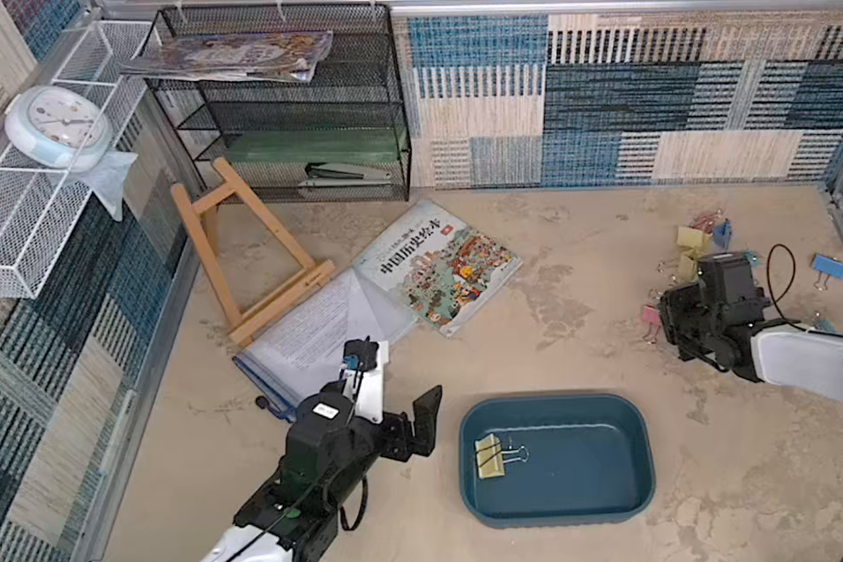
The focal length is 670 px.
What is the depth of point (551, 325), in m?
1.050
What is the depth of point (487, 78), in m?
1.091
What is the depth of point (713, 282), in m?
0.807
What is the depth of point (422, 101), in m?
1.117
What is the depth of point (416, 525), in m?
0.883
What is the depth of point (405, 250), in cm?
113.8
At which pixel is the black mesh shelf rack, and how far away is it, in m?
(338, 133), 1.115 m
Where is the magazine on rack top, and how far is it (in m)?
(255, 56), 0.882 m
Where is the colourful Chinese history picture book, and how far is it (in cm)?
(436, 267), 111.5 cm
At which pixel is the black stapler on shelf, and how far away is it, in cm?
(318, 173), 112.5 cm
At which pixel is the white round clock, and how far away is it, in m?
(61, 127), 0.764 m
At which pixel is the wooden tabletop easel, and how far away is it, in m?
(310, 274), 1.053 m
